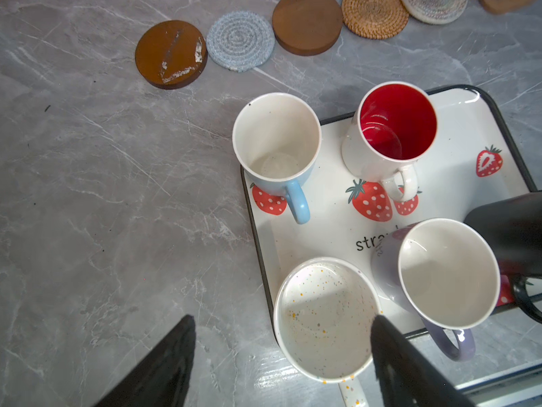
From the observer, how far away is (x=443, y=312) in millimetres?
213

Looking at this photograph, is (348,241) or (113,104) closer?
(348,241)

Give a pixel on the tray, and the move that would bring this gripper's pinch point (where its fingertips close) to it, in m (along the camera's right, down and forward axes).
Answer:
(459, 134), offset (0.255, -0.138, 0.203)

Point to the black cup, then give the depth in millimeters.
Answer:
(516, 239), 206 millimeters

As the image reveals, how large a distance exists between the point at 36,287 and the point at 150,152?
0.22 meters

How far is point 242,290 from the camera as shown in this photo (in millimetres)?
291

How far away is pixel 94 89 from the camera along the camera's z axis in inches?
14.52

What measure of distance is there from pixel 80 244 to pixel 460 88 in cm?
55.4

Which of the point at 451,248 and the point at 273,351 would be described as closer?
the point at 451,248

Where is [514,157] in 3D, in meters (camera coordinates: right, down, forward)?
(0.315, -0.056, 0.276)

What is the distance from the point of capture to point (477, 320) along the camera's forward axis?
0.596 feet

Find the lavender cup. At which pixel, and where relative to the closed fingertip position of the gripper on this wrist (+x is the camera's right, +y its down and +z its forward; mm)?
(449, 275), offset (188, 23, 141)

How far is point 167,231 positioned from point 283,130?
196mm

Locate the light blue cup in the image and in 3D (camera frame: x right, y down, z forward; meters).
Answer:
(276, 137), at (0.008, -0.075, 0.279)

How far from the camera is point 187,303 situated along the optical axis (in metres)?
0.29

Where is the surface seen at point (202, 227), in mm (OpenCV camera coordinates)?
(-91, 29, 311)

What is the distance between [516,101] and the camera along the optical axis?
304 mm

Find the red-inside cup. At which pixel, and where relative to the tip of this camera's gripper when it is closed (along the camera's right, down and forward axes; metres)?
[398,119], offset (0.152, -0.145, 0.175)

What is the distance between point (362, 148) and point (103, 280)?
35.3 cm

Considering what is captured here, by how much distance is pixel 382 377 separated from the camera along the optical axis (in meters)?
0.09

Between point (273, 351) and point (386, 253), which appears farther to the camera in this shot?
point (273, 351)

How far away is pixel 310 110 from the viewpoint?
213 mm

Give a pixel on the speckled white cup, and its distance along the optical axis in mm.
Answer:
(326, 303), 267 mm
